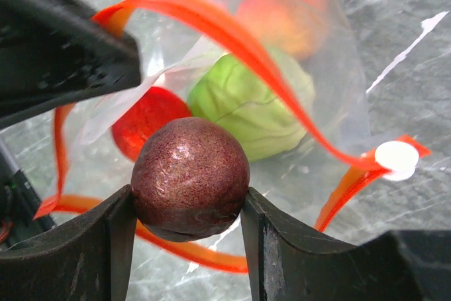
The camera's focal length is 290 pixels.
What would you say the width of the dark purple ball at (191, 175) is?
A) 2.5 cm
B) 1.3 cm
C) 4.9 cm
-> C)
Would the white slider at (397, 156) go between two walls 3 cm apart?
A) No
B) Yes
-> B)
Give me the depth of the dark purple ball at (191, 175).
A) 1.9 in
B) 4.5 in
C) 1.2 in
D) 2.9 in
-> B)
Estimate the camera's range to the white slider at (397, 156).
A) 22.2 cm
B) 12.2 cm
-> B)
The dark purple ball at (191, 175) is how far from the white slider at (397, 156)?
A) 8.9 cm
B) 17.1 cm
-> A)
